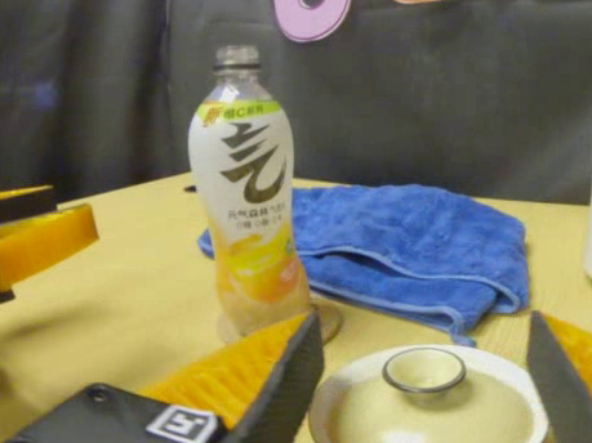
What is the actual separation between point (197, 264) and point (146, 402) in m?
0.385

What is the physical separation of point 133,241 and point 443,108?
57.8 centimetres

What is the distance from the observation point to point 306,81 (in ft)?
2.873

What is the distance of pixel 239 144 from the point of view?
0.256 m

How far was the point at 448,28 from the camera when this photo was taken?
0.608m

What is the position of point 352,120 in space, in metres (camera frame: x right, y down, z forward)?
(0.113, -0.237, 0.826)

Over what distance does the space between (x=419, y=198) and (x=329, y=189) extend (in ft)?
0.465

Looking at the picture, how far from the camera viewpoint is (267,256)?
0.953 ft

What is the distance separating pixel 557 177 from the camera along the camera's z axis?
58.5 cm

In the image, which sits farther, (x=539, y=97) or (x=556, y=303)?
(x=539, y=97)

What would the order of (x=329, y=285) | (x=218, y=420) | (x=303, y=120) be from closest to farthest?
(x=218, y=420) → (x=329, y=285) → (x=303, y=120)

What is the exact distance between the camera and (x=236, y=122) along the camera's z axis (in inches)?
9.92

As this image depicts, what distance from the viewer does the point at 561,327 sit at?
0.117 metres

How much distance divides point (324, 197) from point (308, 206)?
0.087 ft

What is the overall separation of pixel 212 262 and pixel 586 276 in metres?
0.404

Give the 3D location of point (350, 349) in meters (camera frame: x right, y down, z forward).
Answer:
(0.034, 0.109, 0.296)

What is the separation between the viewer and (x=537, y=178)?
613 mm

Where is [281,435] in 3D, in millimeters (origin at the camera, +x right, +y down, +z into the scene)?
(-10, 70, 106)

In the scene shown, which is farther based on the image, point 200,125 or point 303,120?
point 303,120

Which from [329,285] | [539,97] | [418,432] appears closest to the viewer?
[418,432]

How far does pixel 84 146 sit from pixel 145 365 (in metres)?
0.852

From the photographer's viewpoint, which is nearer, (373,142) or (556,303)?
(556,303)

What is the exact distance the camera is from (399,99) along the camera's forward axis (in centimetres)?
73.5
